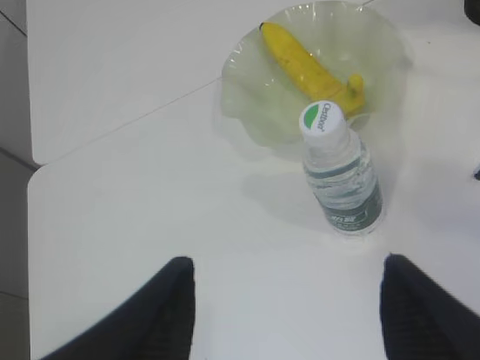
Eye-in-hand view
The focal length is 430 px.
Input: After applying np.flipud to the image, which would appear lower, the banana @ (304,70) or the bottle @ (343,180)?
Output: the banana
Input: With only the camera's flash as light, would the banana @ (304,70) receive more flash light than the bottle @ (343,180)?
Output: no
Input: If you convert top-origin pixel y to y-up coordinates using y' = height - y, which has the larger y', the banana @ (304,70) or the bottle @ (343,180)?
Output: the banana
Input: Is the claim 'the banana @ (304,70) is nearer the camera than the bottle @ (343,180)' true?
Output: no
